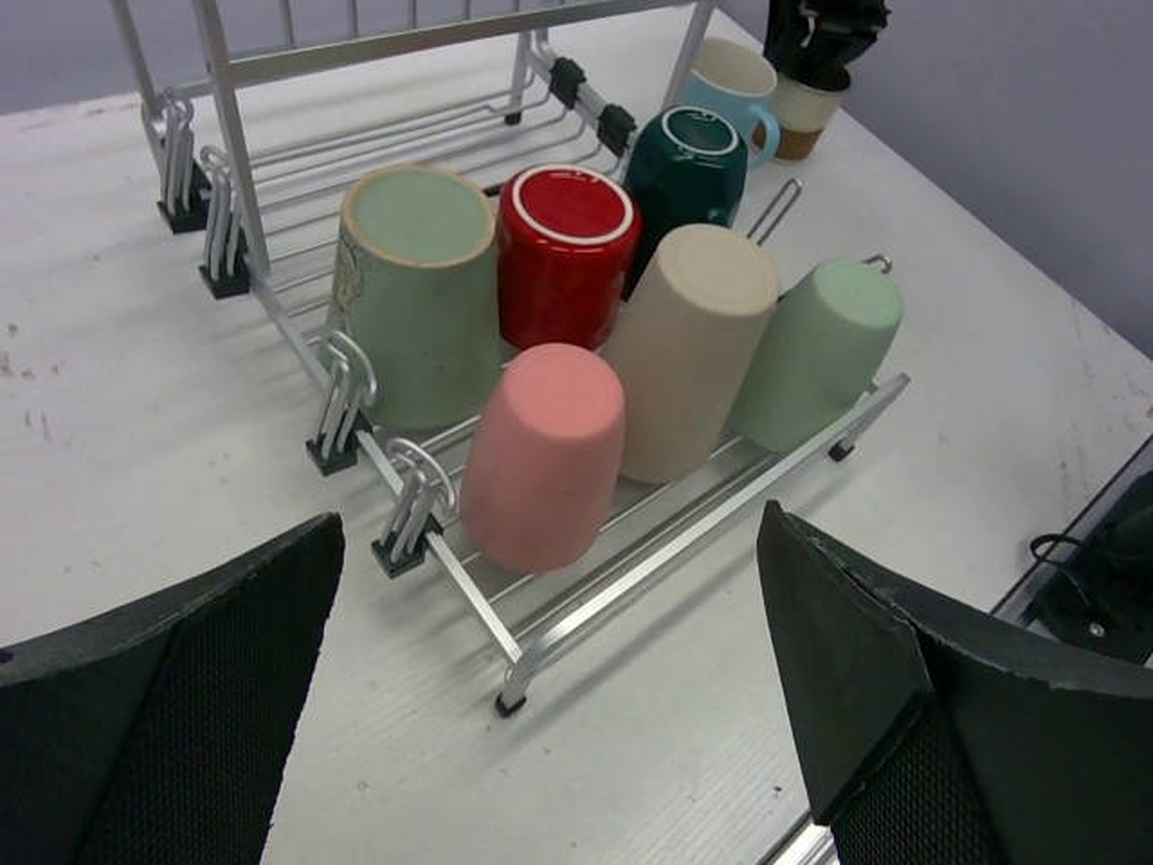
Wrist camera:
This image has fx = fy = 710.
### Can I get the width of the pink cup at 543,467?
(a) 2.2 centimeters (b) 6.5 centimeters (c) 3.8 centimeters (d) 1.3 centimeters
(b) 6.5 centimeters

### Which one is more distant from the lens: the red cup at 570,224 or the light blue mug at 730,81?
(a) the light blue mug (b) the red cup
(a) the light blue mug

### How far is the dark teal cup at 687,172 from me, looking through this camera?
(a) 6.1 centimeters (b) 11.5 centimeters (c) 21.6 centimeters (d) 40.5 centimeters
(d) 40.5 centimeters

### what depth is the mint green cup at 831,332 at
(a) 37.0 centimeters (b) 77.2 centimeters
(a) 37.0 centimeters

